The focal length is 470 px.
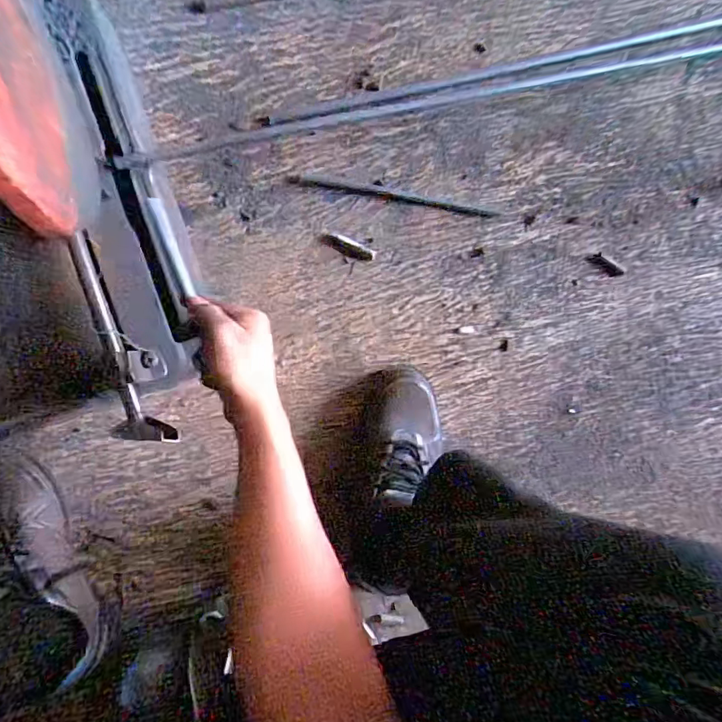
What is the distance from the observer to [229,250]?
602mm

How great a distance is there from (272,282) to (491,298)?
0.989ft

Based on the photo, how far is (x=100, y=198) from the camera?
0.521m

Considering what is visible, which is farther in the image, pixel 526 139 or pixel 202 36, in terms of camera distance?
pixel 526 139

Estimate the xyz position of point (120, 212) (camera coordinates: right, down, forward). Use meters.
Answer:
(-0.266, -0.164, 0.522)

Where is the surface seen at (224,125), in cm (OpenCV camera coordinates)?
(-17.5, -30.2, 60.6)

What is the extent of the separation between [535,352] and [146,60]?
0.638 m

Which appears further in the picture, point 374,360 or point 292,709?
point 374,360

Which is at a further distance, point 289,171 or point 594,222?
point 594,222

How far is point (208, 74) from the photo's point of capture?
0.607 meters

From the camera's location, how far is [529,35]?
672mm

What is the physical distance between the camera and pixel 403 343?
642mm

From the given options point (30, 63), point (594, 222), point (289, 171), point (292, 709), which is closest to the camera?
point (30, 63)

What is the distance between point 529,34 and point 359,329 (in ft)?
1.608

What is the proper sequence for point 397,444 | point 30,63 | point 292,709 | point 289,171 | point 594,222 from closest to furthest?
point 30,63 → point 292,709 → point 397,444 → point 289,171 → point 594,222

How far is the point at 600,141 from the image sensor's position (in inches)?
26.91

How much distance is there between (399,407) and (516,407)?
0.654 ft

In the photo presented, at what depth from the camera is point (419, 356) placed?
2.127 ft

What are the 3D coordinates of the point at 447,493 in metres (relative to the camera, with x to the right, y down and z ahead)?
(0.089, 0.135, 0.476)

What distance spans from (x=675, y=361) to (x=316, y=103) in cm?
64.0

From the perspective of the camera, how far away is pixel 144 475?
0.586m

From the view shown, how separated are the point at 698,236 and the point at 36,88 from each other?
83.7cm

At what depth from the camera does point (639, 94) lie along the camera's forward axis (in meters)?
0.696
